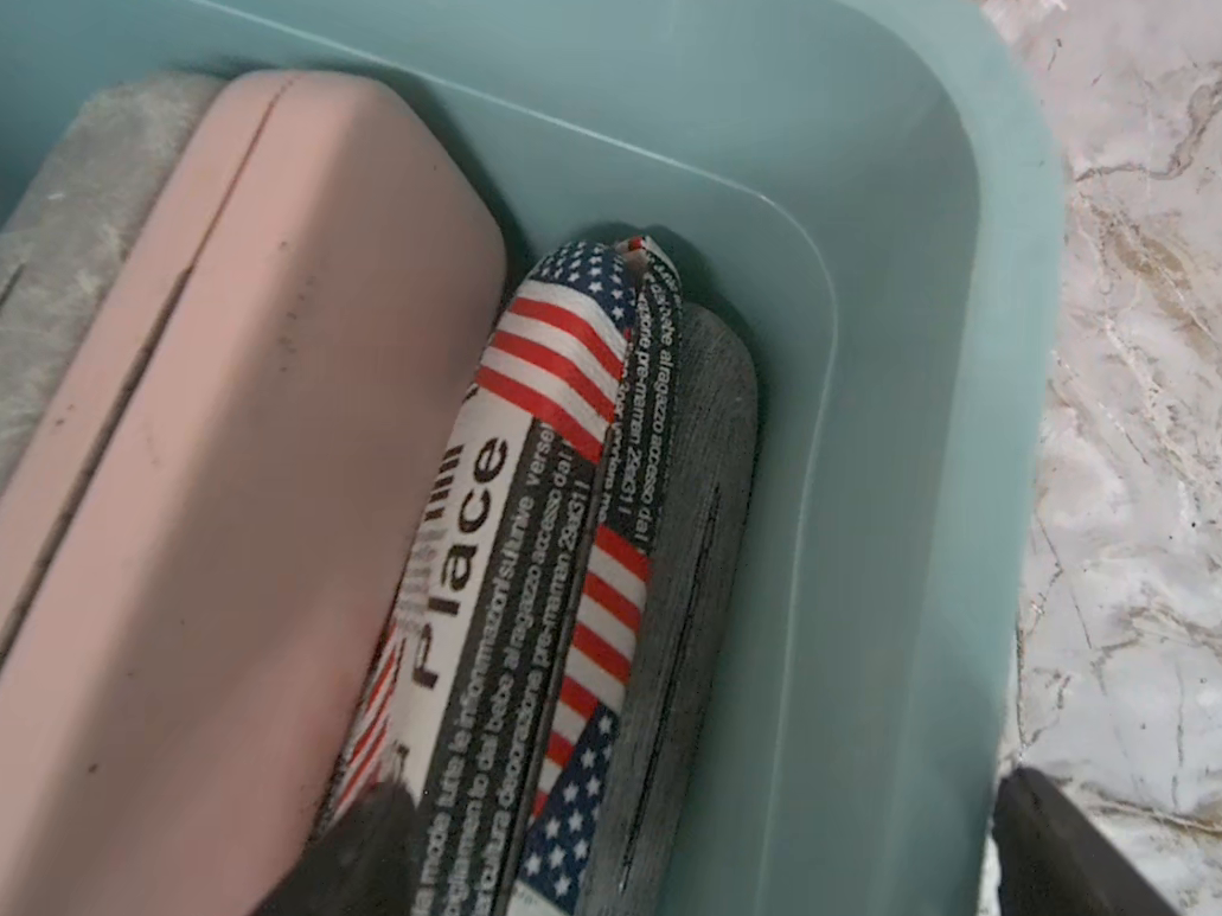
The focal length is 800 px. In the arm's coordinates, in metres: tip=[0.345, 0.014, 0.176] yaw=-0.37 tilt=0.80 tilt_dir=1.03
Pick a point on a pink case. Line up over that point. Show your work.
Pink case: pixel (21, 891)
Where the gripper would land: (641, 746)
Gap right in the picture ≈ -0.085 m
Gap up in the picture ≈ -0.010 m
Picture right, in the arm's axes = (cos(yaw), sin(yaw)) = (cos(-0.37), sin(-0.37)) = (0.932, -0.362)
Picture up, in the arm's axes = (-sin(yaw), cos(yaw)) = (0.362, 0.932)
Move = gap right * picture right + gap up * picture up = -0.085 * (0.932, -0.362) + (-0.010) * (0.362, 0.932) = (-0.083, 0.021) m
New position = tip + move = (0.345, 0.014) + (-0.083, 0.021) = (0.262, 0.035) m
Length of the move = sqrt((-0.083)^2 + 0.021^2) = 0.086 m
Lined up already (within 0.02 m)? 0.086 >= 0.02, so no
